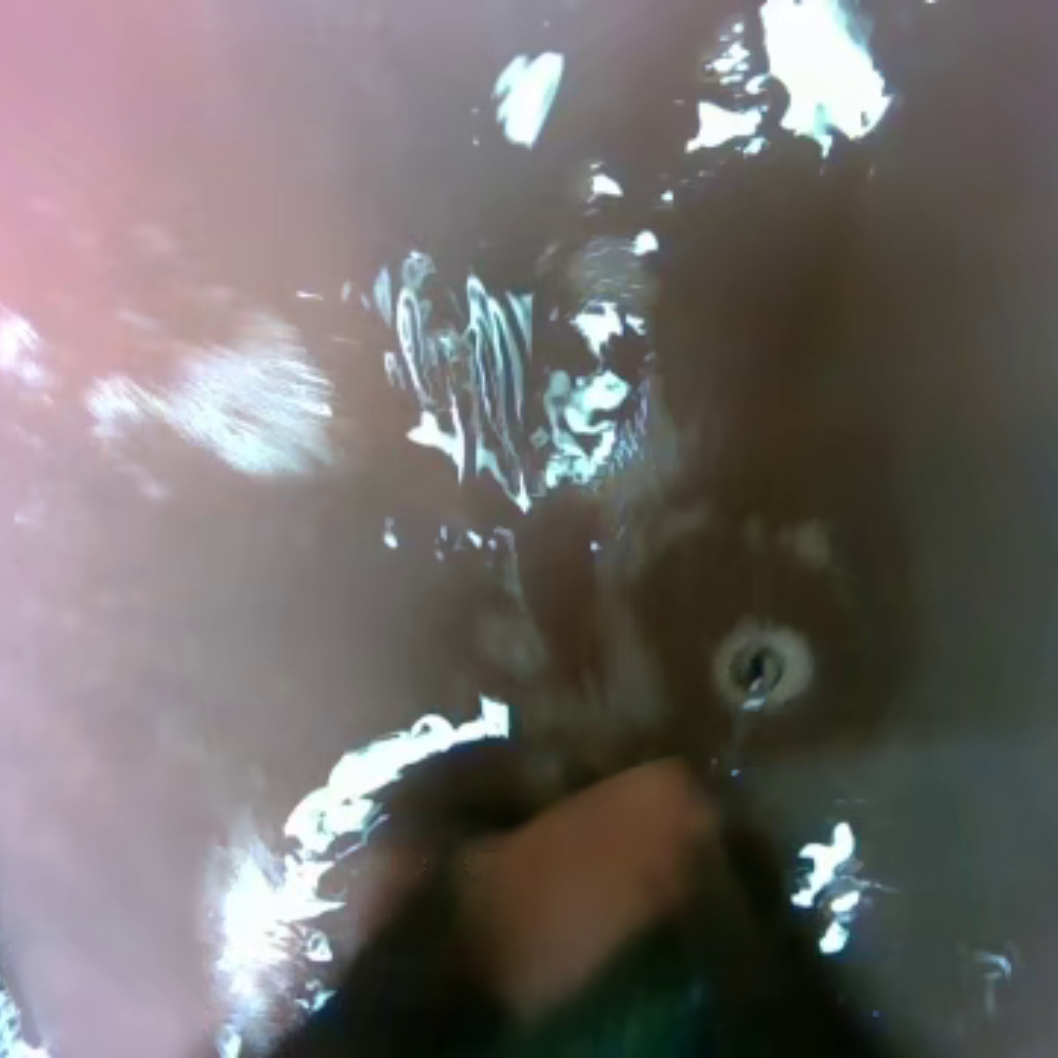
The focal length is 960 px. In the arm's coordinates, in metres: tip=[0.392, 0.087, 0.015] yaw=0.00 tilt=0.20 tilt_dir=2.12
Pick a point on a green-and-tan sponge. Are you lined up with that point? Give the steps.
Green-and-tan sponge: pixel (565, 886)
Going straight down, the gripper lands at: (568, 875)
Offset right in the picture ≈ 0.000 m
Offset up in the picture ≈ 0.000 m
Picture right, in the arm's axes = (cos(yaw), sin(yaw)) = (cos(0.00), sin(0.00)) = (1.000, 0.000)
Picture up, in the arm's axes = (-sin(yaw), cos(yaw)) = (0.000, 1.000)
Move = offset right * picture right + offset up * picture up = 0.000 * (1.000, 0.000) + 0.000 * (0.000, 1.000) = (0.000, 0.000) m
Goal = tip + move = (0.392, 0.087) + (0.000, 0.000) = (0.392, 0.087) m
Distance to move = sqrt(0.000^2 + 0.000^2) = 0.000 m
Lined up (within 0.02 m)? 0.000 < 0.02, so yes
